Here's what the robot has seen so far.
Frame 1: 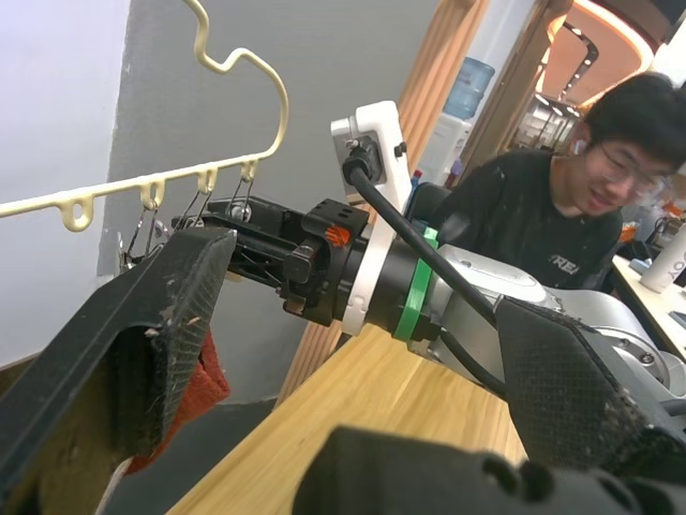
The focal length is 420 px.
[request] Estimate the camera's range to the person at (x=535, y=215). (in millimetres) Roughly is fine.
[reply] 904mm from the camera.
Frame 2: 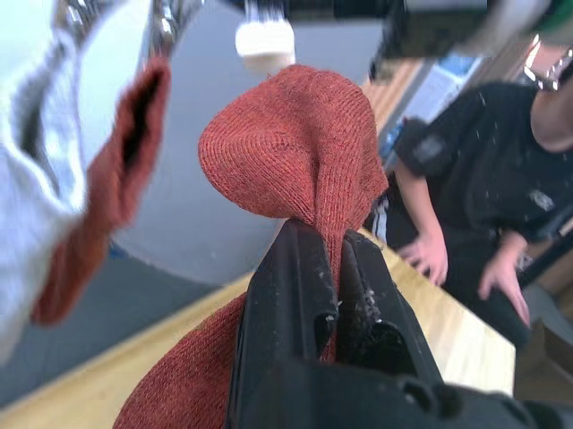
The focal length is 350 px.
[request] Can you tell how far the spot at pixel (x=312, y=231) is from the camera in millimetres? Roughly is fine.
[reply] About 81mm.
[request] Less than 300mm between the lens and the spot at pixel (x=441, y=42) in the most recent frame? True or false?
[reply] true
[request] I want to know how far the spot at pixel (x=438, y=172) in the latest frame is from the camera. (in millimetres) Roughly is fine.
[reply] 876mm or so.
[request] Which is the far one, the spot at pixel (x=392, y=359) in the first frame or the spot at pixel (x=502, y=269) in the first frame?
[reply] The spot at pixel (x=392, y=359) in the first frame is the farther one.
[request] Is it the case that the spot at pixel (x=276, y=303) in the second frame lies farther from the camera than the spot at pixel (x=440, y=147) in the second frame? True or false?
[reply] false
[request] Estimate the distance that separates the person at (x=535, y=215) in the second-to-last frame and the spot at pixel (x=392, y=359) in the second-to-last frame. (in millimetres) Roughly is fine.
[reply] Close to 535mm.
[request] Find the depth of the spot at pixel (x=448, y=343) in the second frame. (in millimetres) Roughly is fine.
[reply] 478mm, roughly.
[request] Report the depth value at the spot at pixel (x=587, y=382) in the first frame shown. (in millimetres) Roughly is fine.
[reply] 73mm, roughly.
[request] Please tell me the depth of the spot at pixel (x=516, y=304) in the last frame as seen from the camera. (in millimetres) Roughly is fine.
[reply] It's roughly 916mm from the lens.
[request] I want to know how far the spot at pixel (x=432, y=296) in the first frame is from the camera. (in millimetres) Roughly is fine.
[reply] Looks like 212mm.
